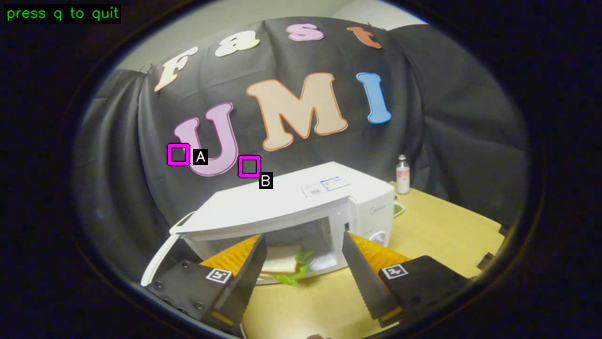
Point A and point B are 14.4 inches apart.
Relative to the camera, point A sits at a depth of 20.0 inches.
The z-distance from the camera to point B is 22.6 inches.
